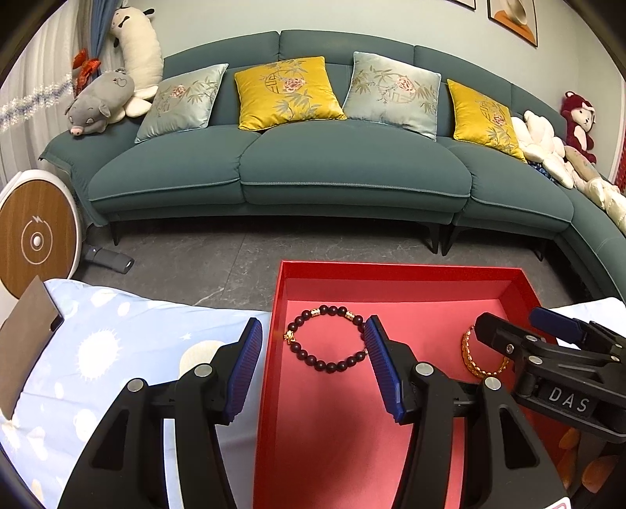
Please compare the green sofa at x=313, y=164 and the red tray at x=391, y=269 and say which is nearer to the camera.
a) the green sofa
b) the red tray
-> b
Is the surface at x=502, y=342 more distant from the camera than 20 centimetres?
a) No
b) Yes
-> a
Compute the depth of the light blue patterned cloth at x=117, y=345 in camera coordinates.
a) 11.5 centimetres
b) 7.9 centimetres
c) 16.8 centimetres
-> c
